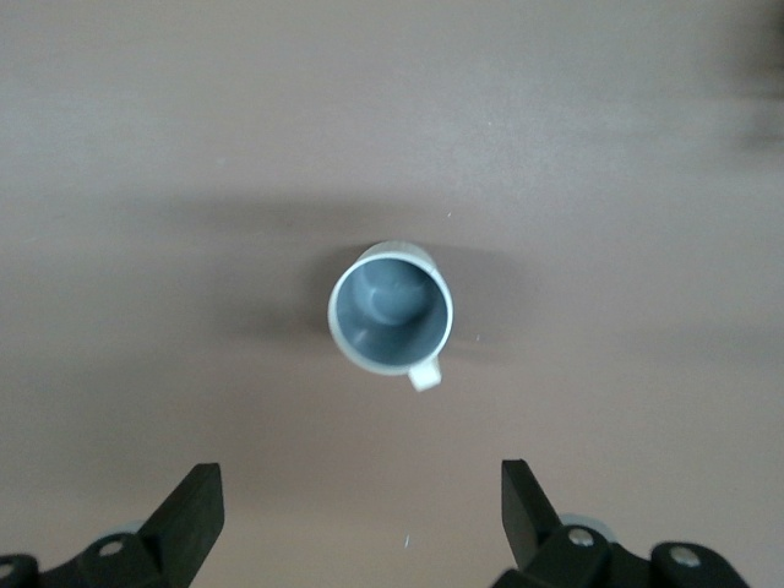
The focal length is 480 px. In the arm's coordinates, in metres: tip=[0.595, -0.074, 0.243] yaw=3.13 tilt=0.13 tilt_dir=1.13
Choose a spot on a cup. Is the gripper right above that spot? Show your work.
Cup: pixel (390, 311)
Where the gripper would land: (394, 300)
Gap right in the picture ≈ -0.004 m
Gap up in the picture ≈ -0.010 m
Picture right, in the arm's axes = (cos(yaw), sin(yaw)) = (cos(3.13), sin(3.13)) = (-1.000, 0.012)
Picture up, in the arm's axes = (-sin(yaw), cos(yaw)) = (-0.012, -1.000)
Move = gap right × picture right + gap up × picture up = -0.004 × (-1.000, 0.012) + (-0.010) × (-0.012, -1.000) = (0.004, 0.010) m
Goal = tip + move = (0.595, -0.074) + (0.004, 0.010) = (0.599, -0.064) m
Length of the move = √(0.004² + 0.010²) = 0.011 m
Lined up (within 0.02 m)? 0.011 < 0.02, so yes
